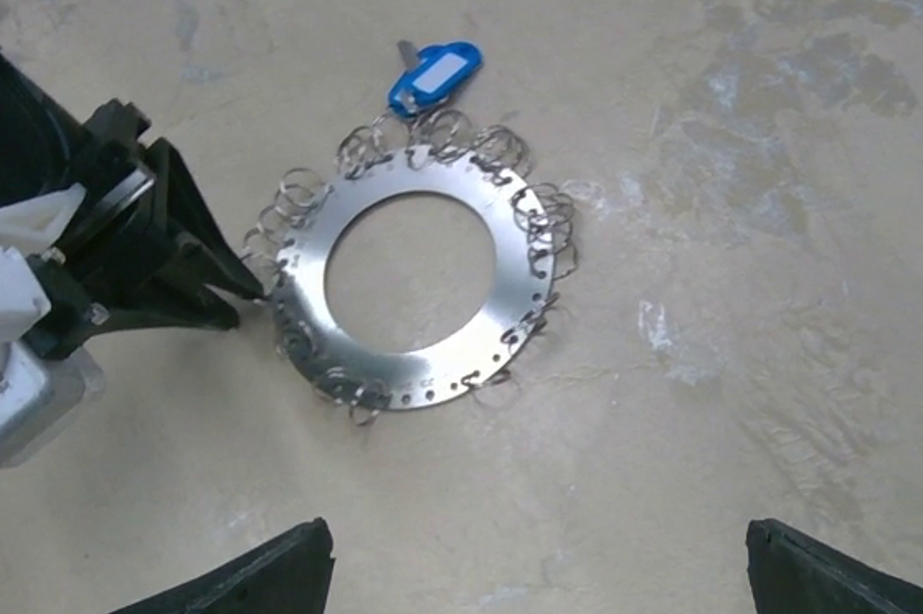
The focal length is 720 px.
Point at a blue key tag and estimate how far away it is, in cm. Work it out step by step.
Pixel: (449, 60)
Endpoints: (396, 114), (465, 42)
Size in the image = √((465 − 396)² + (114 − 42)²) = 100 px
Real size ≈ 5.4 cm
Depth = focal length × real size / size in the image = 720 × 5.4 / 100 = 38.9 cm
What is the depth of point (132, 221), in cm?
23.3
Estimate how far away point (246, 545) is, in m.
0.315
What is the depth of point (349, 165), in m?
0.372
